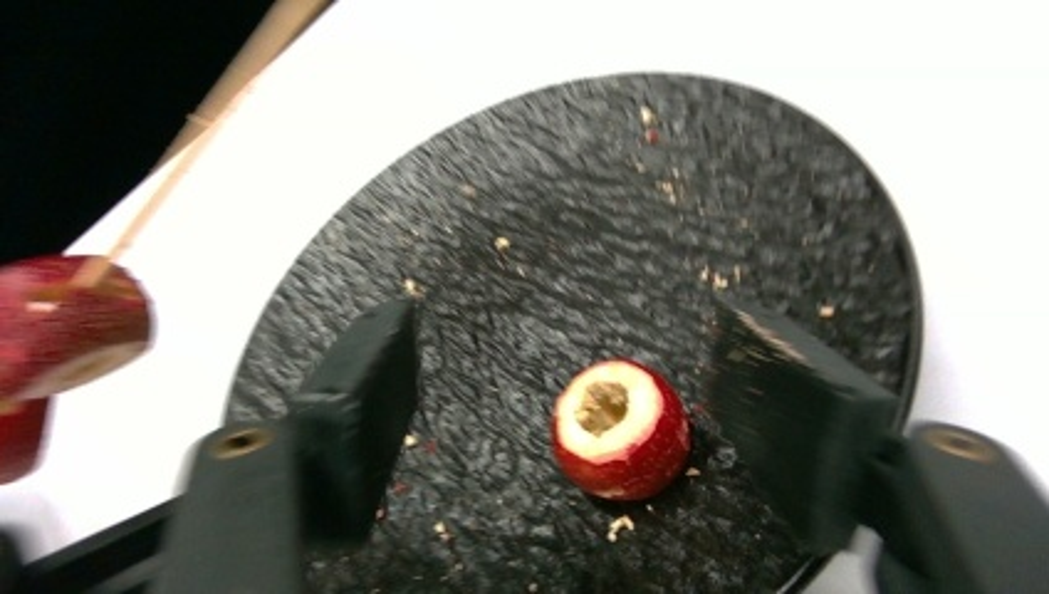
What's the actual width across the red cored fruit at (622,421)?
30 millimeters
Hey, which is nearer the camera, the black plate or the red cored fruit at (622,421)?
the red cored fruit
